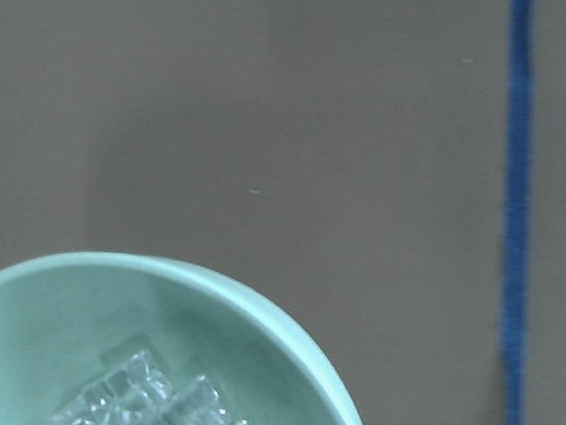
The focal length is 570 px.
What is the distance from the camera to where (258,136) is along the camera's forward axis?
275mm

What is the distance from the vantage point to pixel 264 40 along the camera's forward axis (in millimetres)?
270

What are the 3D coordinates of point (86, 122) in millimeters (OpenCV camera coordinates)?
(-102, -47, 305)

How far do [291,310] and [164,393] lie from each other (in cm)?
8.7

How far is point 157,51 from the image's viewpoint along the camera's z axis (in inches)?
11.37

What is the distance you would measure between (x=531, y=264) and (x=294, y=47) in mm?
143

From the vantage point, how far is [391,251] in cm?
25.7

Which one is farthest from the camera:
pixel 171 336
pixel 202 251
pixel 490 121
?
pixel 202 251

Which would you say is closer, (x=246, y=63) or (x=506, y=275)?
(x=506, y=275)

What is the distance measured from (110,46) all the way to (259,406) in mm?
196

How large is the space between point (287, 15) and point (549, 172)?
5.36 inches

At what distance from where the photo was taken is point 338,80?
0.852 ft

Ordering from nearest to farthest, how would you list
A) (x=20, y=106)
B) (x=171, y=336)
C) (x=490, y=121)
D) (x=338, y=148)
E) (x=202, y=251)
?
(x=171, y=336), (x=490, y=121), (x=338, y=148), (x=202, y=251), (x=20, y=106)

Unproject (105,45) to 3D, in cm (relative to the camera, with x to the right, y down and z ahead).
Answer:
(-9.1, -8.6, 29.8)

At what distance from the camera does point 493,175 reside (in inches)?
9.44

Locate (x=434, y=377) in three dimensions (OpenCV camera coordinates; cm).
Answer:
(6.7, 7.3, 25.4)

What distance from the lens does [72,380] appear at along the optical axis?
0.202m

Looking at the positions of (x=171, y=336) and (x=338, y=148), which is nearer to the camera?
(x=171, y=336)

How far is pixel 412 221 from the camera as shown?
253mm

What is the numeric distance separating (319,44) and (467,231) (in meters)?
0.108

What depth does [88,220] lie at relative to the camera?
0.309m

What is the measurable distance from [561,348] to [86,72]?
0.262 meters

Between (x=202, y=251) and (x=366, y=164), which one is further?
(x=202, y=251)
